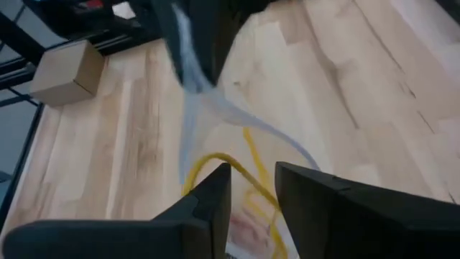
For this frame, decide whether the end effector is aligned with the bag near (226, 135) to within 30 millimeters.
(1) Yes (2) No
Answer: (2) No
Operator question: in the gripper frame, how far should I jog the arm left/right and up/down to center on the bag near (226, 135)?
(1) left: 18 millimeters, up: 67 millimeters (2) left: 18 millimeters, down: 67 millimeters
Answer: (2) left: 18 millimeters, down: 67 millimeters
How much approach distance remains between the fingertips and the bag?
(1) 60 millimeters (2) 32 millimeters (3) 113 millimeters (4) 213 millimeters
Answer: (4) 213 millimeters
